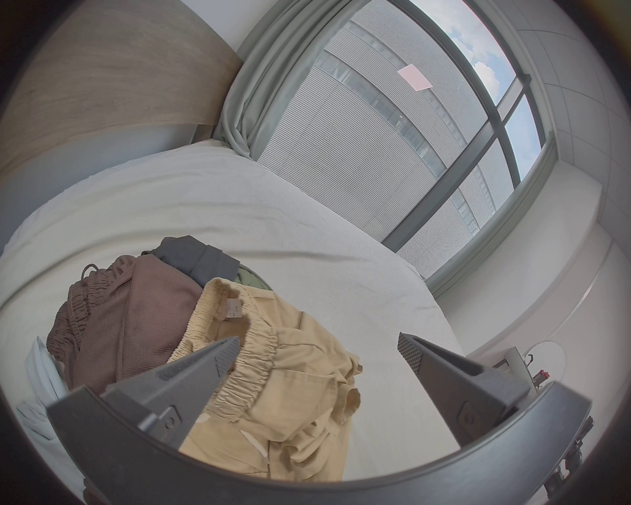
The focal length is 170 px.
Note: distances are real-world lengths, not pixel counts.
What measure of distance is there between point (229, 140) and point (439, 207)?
1.59 m

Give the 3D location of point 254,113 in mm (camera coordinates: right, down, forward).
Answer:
(-325, -741, 725)

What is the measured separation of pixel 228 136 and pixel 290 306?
95.2cm

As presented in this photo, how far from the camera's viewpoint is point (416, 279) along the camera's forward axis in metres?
1.27

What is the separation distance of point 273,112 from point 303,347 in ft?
3.51

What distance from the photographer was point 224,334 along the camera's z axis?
19.7 cm

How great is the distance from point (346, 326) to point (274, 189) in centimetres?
66.5

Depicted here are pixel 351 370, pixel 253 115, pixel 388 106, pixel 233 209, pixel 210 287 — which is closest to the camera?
pixel 210 287

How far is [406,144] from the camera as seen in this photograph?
103.1 centimetres

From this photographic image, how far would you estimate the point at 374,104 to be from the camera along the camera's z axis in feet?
2.80

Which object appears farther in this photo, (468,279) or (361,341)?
(468,279)

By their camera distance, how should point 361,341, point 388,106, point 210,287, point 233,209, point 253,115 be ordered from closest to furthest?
point 210,287 → point 361,341 → point 233,209 → point 253,115 → point 388,106

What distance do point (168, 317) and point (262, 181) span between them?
0.74m

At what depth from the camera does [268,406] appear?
104 millimetres

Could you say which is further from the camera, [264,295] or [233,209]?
[233,209]

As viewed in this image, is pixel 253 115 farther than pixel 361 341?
Yes

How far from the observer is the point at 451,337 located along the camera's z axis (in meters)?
0.87

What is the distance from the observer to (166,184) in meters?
0.35

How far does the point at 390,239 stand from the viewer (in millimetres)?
1489

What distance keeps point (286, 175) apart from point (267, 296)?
40.78 inches

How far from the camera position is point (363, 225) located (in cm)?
142.4

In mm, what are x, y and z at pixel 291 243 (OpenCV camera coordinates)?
(-73, -30, 525)

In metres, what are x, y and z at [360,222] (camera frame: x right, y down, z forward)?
(0.383, -0.256, 1.400)
